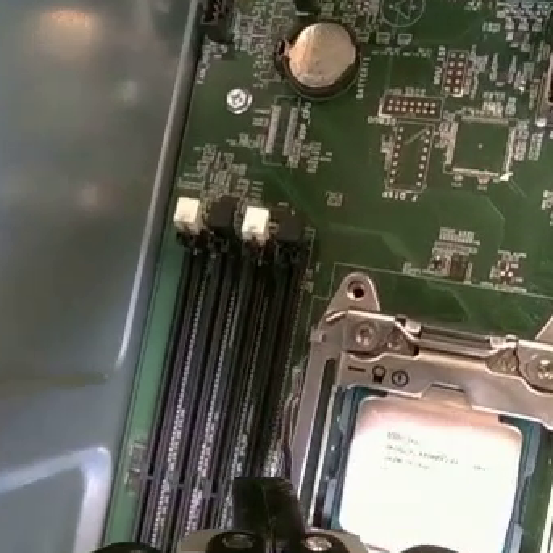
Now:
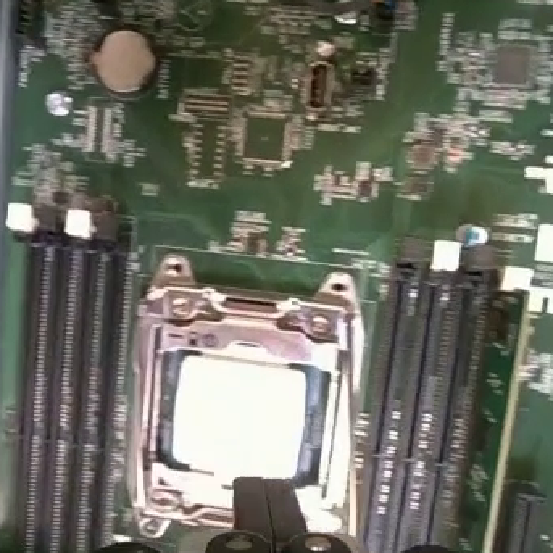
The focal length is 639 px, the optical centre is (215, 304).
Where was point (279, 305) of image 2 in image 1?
[492, 341]
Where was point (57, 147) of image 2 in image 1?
[232, 148]
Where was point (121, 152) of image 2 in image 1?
[305, 156]
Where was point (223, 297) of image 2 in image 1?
[418, 327]
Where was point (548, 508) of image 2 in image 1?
out of view
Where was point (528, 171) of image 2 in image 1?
out of view
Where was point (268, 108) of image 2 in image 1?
[487, 112]
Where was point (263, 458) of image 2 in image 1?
[455, 536]
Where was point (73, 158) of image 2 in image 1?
[248, 161]
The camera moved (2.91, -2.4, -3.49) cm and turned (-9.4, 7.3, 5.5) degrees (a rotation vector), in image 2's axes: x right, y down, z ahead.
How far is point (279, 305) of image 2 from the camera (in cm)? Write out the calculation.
Match in image 1: (492, 341)
Lens distortion: small
Corrected for the turn = (492, 341) rotated by (9.4, -7.3, -5.5) degrees = (399, 215)
Parallax in x = 399 - 279 = 120 px
Pixels from centre = 399 - 215 = 184 px
Depth = (focal length * move right - pixels from centre * move ahead) / parallax = (639 * 2.91 - 184 * (-3.49)) / 120 = (1859.49 - (-642.16)) / 120 = 2501.65 / 120 = 20.8 cm
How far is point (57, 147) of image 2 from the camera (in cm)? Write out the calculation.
Match in image 1: (232, 148)
Lens distortion: small
Corrected for the turn = (232, 148) rotated by (9.4, -7.3, -5.5) degrees = (128, 33)
Parallax in y = 33 - 147 = -114 px
Pixels from centre = 33 - 304 = -271 px
Depth = (focal length * move down - pixels from centre * move ahead) / parallax = (639 * (-2.4) - (-271) * (-3.49)) / (-114) = (-1533.6 - 945.79) / (-114) = -2479.39 / (-114) = 21.7 cm
